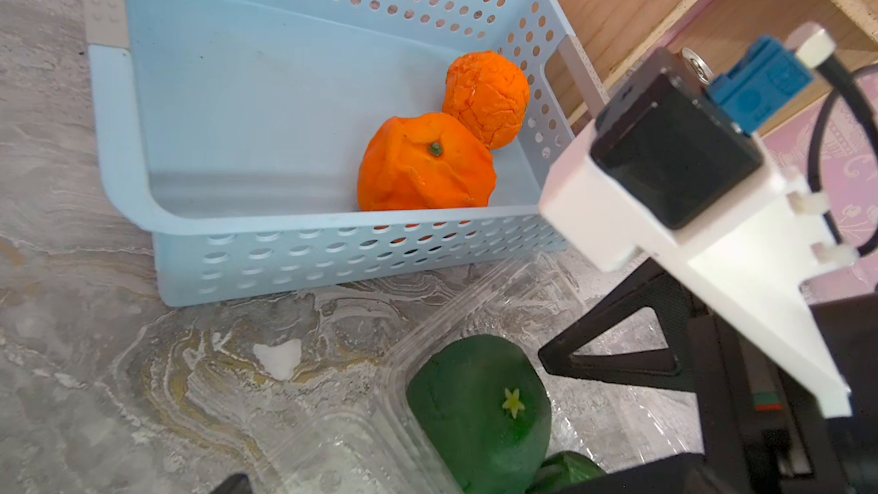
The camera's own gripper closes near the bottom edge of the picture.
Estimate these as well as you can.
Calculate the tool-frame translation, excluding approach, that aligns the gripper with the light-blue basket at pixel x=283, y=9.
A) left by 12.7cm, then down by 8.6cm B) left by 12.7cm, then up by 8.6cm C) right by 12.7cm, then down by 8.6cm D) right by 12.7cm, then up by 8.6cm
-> B)
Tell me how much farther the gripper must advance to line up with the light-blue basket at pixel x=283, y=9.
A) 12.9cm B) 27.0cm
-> B)
